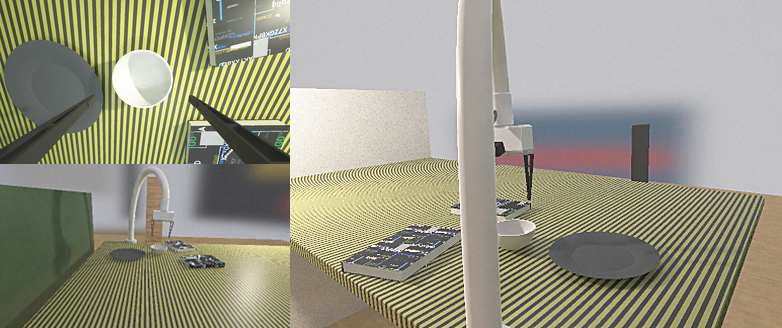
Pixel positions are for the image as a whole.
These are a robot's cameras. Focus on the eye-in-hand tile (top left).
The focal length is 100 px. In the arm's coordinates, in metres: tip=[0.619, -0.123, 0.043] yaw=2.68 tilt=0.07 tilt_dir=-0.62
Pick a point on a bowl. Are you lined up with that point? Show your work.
Bowl: at (142, 78)
Where the gripper would land: (146, 76)
Offset right in the image: about -0.009 m
Offset up in the image: about -0.005 m
Image right, in the arm's axes = (cos(yaw), sin(yaw)) = (cos(2.68), sin(2.68)) = (-0.895, 0.445)
Image up, in the arm's axes = (-sin(yaw), cos(yaw)) = (-0.445, -0.895)
Move = offset right * image right + offset up * image up = -0.009 * (-0.895, 0.445) + (-0.005) * (-0.445, -0.895) = (0.010, 0.000) m
Target = tip + move = (0.619, -0.123) + (0.010, 0.000) = (0.629, -0.123) m
Length of the move = sqrt(0.010^2 + 0.000^2) = 0.010 m
Lined up (within 0.02 m)? 0.010 < 0.02, so yes
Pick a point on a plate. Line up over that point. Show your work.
Plate: at (51, 82)
Where the gripper would land: (146, 76)
Offset right in the image: about -0.217 m
Offset up in the image: about -0.020 m
Image right, in the arm's axes = (cos(yaw), sin(yaw)) = (cos(2.68), sin(2.68)) = (-0.895, 0.445)
Image up, in the arm's axes = (-sin(yaw), cos(yaw)) = (-0.445, -0.895)
Move = offset right * image right + offset up * image up = -0.217 * (-0.895, 0.445) + (-0.020) * (-0.445, -0.895) = (0.203, -0.079) m
Target = tip + move = (0.619, -0.123) + (0.203, -0.079) = (0.822, -0.202) m
Length of the move = sqrt(0.203^2 + (-0.079)^2) = 0.218 m
Lined up before moving (within 0.02 m)? 0.218 >= 0.02, so no
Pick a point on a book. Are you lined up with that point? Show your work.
Book: at (215, 147)
Where the gripper would land: (146, 76)
Offset right in the image: about 0.167 m
Offset up in the image: about -0.165 m
Image right, in the arm's axes = (cos(yaw), sin(yaw)) = (cos(2.68), sin(2.68)) = (-0.895, 0.445)
Image up, in the arm's axes = (-sin(yaw), cos(yaw)) = (-0.445, -0.895)
Move = offset right * image right + offset up * image up = 0.167 * (-0.895, 0.445) + (-0.165) * (-0.445, -0.895) = (-0.076, 0.222) m
Target = tip + move = (0.619, -0.123) + (-0.076, 0.222) = (0.543, 0.099) m
Length of the move = sqrt((-0.076)^2 + 0.222^2) = 0.235 m
Lined up (within 0.02 m)? 0.235 >= 0.02, so no
